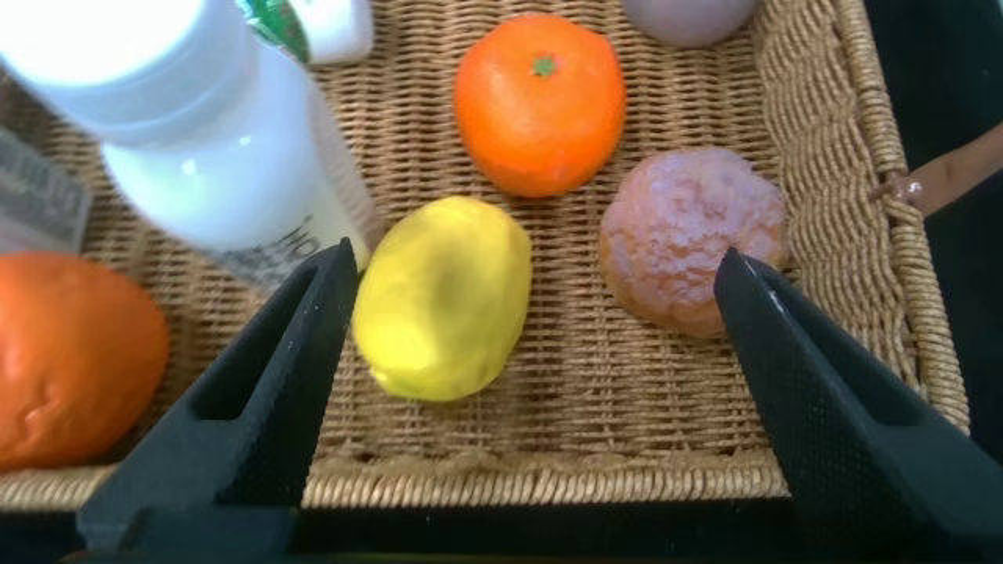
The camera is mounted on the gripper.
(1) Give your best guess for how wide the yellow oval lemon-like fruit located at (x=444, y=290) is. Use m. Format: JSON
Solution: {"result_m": 0.059}
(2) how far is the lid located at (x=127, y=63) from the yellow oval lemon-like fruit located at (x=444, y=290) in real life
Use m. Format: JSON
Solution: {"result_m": 0.104}
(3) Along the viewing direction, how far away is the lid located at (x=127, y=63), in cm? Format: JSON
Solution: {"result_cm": 8.4}
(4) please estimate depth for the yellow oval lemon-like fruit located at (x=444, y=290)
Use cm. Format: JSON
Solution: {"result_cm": 17.1}
